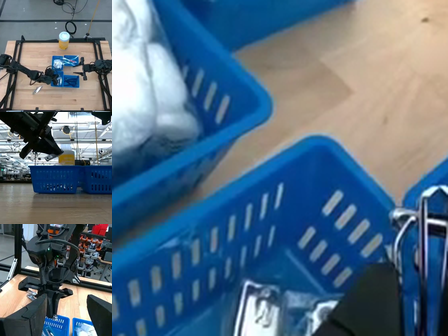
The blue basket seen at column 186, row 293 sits 17.8 cm from the camera.
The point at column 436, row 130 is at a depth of 27.6 cm.
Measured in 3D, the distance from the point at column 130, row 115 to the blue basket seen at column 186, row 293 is 6.1 cm.
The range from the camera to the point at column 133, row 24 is 16.7 cm.
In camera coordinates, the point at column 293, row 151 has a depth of 17.4 cm.
